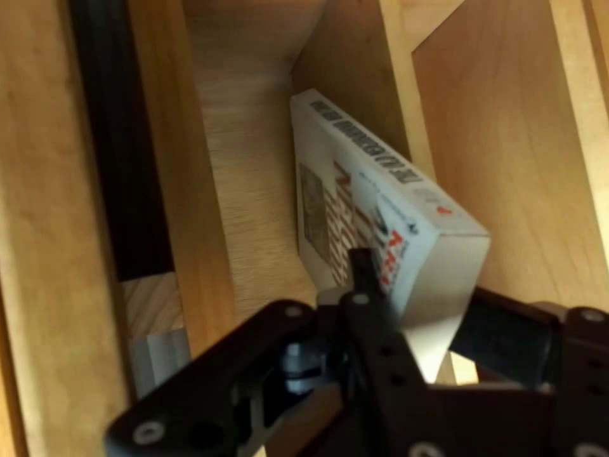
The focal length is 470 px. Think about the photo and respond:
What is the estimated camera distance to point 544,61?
216 mm

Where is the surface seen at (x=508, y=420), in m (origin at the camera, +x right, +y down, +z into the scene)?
(0.037, 0.035, 0.085)

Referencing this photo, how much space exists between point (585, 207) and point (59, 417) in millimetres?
215

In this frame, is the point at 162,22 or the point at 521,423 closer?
the point at 521,423

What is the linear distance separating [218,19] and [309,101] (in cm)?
6.2

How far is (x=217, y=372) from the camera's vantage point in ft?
0.315

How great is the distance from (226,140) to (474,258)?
0.218m

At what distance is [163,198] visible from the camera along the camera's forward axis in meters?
0.157

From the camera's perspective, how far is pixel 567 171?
21.5 centimetres

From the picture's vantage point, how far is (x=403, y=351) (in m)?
0.097

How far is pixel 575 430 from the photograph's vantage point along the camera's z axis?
0.239 ft

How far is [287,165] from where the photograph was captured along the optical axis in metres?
0.314

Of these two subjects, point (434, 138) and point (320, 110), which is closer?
point (320, 110)

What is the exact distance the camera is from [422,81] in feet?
1.034

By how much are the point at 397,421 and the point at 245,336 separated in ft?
0.148

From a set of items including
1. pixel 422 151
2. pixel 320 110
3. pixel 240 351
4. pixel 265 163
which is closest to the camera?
pixel 240 351

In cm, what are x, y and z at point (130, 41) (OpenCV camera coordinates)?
(-6.3, -6.7, 16.8)

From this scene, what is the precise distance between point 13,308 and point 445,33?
0.274m

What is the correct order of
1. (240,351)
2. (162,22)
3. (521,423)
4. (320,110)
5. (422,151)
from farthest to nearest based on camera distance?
(320,110), (422,151), (162,22), (240,351), (521,423)

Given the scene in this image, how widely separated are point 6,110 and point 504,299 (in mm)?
126

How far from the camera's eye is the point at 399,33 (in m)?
0.187

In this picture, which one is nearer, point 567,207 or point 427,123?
point 567,207

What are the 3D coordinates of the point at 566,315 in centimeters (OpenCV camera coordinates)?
(6.6, 2.2, 11.7)
